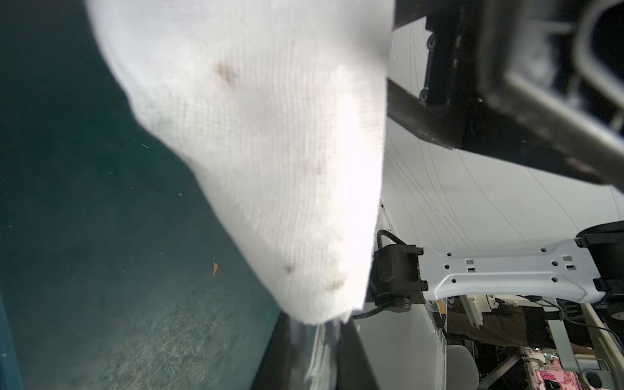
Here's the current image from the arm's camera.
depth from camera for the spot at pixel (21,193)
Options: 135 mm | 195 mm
195 mm
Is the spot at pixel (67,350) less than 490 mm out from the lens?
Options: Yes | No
Yes
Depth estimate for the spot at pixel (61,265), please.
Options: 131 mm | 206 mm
206 mm
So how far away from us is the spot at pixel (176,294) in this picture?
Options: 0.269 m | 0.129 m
0.269 m
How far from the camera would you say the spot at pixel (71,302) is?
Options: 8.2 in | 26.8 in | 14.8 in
8.2 in
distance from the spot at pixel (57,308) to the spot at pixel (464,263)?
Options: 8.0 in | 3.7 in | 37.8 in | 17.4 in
17.4 in
